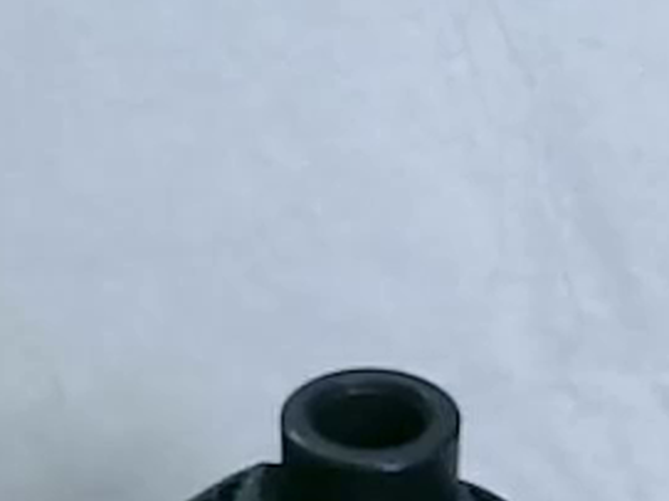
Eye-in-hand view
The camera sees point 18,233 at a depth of 24.7cm.
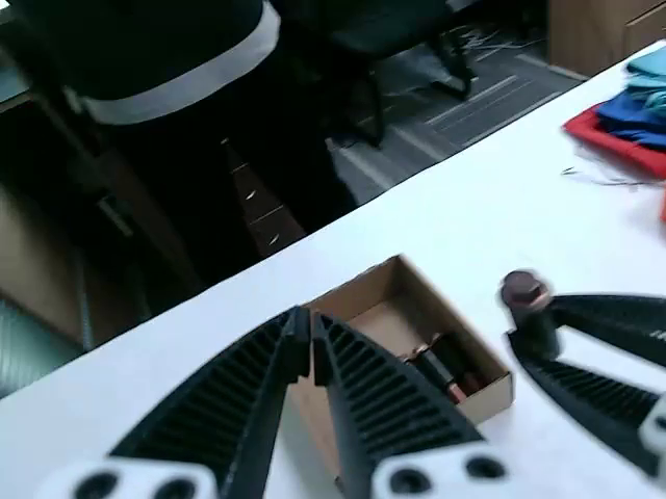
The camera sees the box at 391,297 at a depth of 49.9cm.
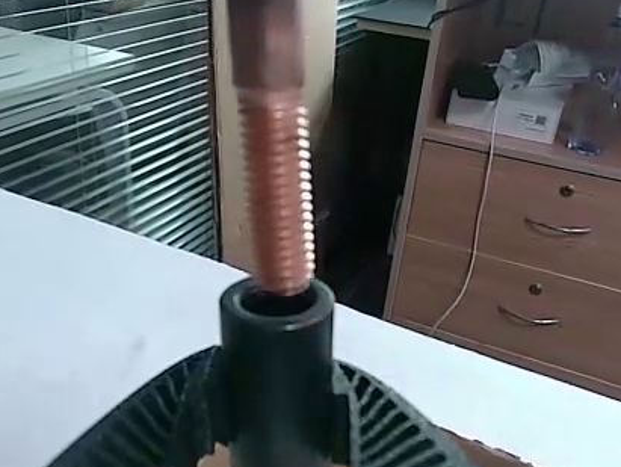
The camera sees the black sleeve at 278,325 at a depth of 11.5cm.
